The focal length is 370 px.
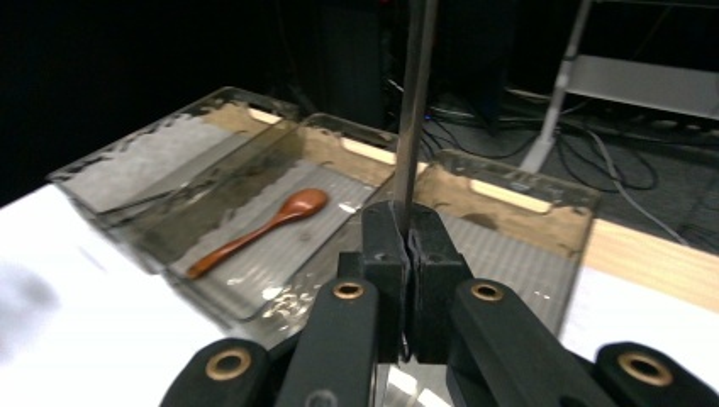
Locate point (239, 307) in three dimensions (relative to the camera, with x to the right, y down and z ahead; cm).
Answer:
(-11.3, 10.0, 35.1)

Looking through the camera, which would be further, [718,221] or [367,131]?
[718,221]

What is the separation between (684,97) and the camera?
1.246 meters

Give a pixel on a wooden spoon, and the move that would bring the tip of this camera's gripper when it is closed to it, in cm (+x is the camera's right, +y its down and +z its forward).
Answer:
[258,231], offset (-12.2, 2.5, 30.2)

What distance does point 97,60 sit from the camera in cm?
80.8

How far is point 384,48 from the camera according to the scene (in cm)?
139.6

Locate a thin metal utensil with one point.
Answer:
(414, 128)

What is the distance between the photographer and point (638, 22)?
1456 millimetres

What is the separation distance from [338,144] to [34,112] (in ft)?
2.124

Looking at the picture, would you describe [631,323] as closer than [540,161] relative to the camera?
Yes

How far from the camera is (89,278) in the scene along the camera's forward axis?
0.396m

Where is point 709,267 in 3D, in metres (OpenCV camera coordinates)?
(0.339, 0.062, 0.354)

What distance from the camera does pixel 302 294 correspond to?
0.293 metres

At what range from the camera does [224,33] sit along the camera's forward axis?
1206mm

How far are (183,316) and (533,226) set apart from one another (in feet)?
1.177

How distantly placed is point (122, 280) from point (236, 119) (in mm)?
298

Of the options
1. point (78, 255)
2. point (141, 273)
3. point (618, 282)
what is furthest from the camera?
point (78, 255)

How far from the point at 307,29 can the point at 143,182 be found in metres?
1.087

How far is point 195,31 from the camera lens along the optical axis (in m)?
1.077
